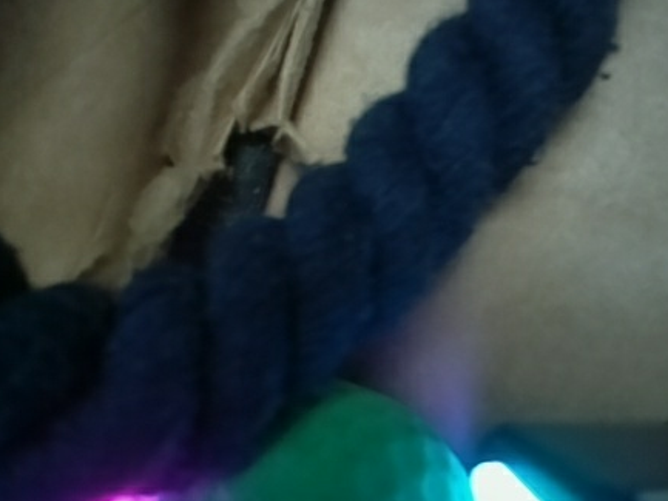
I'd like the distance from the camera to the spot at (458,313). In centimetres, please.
It's about 6.5 cm away.

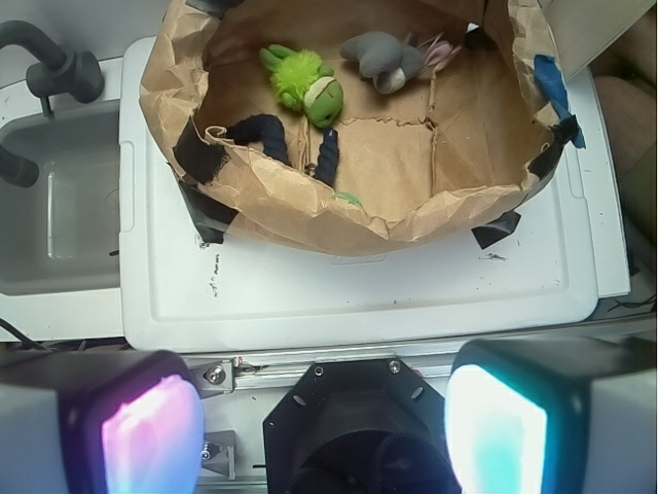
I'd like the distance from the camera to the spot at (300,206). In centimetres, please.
It's about 16.4 cm away.

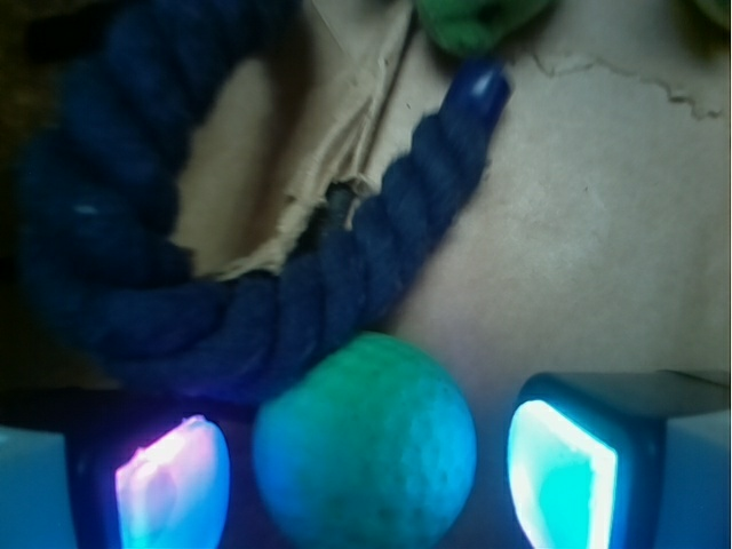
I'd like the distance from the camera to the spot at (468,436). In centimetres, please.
It's about 6.5 cm away.

